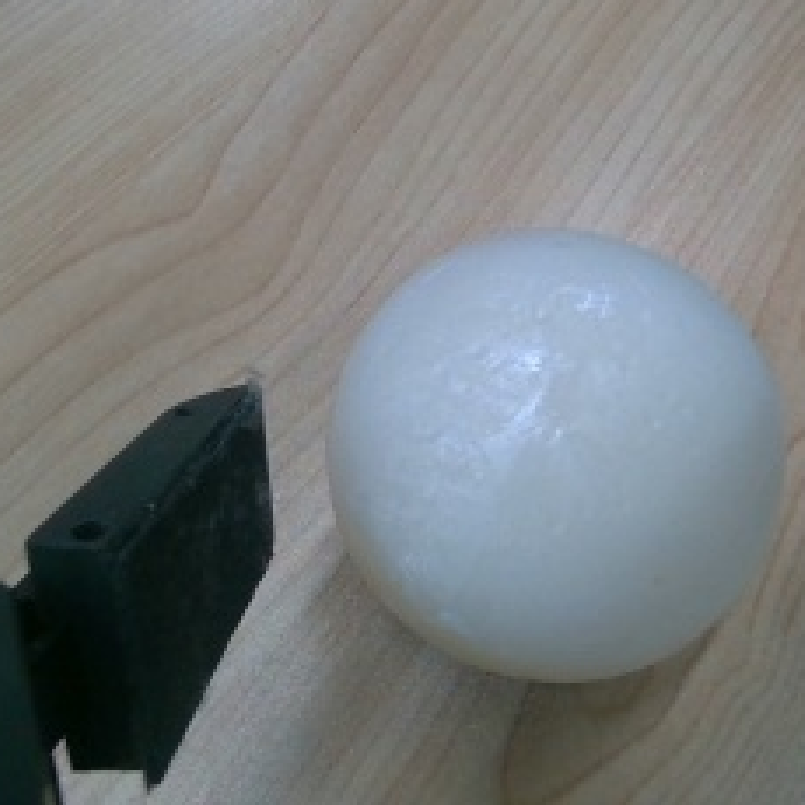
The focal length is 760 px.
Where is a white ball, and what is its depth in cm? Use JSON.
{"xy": [558, 446], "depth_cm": 9.8}
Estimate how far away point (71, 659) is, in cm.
6.5
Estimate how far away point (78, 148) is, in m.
0.160
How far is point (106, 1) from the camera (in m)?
0.175
